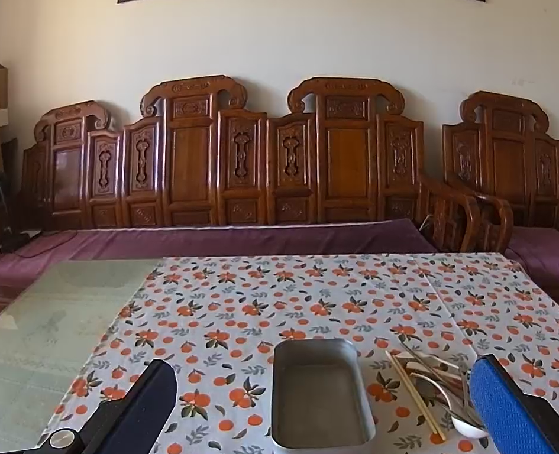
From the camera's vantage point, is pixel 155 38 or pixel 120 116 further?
pixel 120 116

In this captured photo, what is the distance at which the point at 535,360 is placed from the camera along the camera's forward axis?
1.625ft

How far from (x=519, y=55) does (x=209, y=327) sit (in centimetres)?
188.8

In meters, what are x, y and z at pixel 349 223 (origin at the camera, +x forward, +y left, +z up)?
(1.553, -0.301, 0.015)

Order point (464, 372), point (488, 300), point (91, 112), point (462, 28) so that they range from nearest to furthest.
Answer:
point (464, 372)
point (488, 300)
point (462, 28)
point (91, 112)

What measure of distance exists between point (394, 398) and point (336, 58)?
1.484 m

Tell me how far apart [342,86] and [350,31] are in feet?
0.942

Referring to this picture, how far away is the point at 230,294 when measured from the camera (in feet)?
2.609

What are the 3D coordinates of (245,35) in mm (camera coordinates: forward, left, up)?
(1531, 181, 894)

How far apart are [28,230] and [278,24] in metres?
1.647

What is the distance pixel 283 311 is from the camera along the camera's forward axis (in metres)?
0.720

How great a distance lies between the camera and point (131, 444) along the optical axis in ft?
0.259

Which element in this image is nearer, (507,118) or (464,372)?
(464,372)

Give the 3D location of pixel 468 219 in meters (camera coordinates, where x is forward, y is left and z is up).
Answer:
(1.021, -0.582, 0.033)

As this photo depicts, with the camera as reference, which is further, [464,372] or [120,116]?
[120,116]

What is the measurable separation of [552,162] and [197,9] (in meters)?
1.930

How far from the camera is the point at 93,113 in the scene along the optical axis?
1.630m

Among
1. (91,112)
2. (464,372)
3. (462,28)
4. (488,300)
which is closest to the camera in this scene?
(464,372)

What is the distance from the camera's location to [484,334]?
0.591 meters

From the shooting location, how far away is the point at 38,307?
74.8 cm

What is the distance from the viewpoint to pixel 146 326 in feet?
2.223

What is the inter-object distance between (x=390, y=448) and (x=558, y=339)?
44.5 cm

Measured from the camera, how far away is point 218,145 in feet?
5.282
